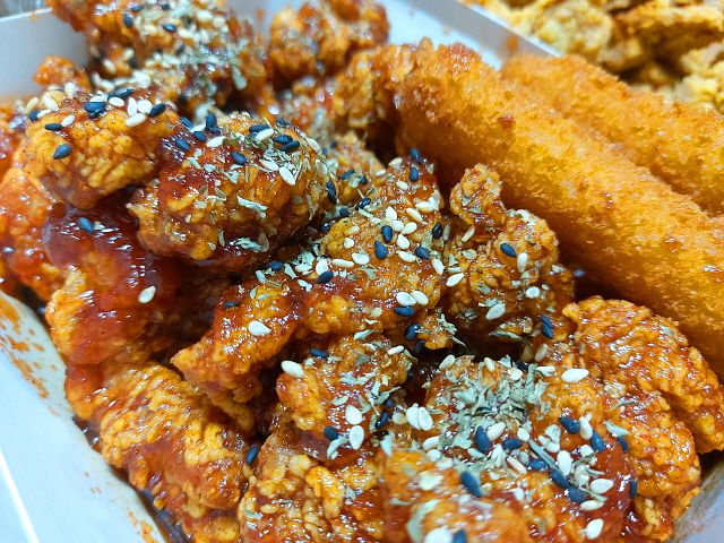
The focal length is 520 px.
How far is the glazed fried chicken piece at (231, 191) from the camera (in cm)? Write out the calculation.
Edge pixels: (132, 197), (336, 196)
Real size ≈ 4.5 cm
Size in pixels = √((336 - 132)² + (197 - 196)²) = 204 px
Distance from the camera = focal length × real size / size in pixels = 520 × 4.5 / 204 = 11.5 cm
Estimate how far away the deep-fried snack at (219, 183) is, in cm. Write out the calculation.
Edge pixels: (129, 200), (335, 200)
Real size ≈ 4.5 cm
Size in pixels = 335 - 129 = 206 px
Distance from the camera = focal length × real size / size in pixels = 520 × 4.5 / 206 = 11.4 cm
